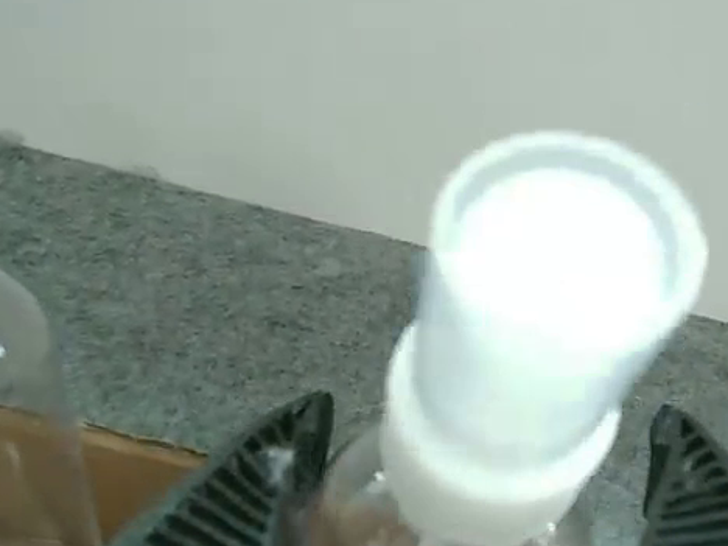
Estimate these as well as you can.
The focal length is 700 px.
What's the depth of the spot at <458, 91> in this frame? ~25.9 centimetres
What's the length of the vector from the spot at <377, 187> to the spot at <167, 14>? ~10.4 centimetres
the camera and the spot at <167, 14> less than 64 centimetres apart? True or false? True
